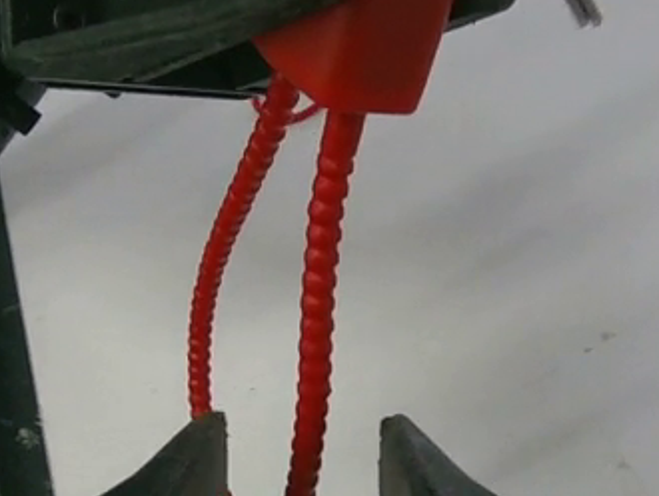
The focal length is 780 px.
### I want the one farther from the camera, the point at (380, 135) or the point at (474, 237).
the point at (380, 135)

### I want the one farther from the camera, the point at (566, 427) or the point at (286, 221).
the point at (286, 221)

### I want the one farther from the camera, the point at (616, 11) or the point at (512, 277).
the point at (616, 11)

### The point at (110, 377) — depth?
41.9 cm

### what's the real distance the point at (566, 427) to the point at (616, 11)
27.3 cm

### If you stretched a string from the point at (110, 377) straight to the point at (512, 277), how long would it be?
21.8 cm

